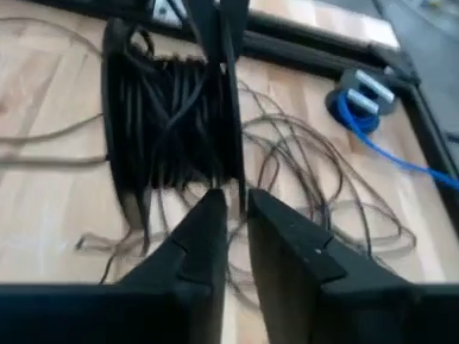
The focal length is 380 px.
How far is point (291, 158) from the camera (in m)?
0.369
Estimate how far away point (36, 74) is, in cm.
35.2
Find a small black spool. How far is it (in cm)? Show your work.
Location: (133, 157)
Endpoints: (104, 129), (238, 115)
Size in pixels = √((238 − 104)² + (129 − 115)²) = 135 px
Physical size ≈ 4.0 cm
Depth = focal length × physical size / size in pixels = 380 × 4.0 / 135 = 11.3 cm
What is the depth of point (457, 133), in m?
1.902
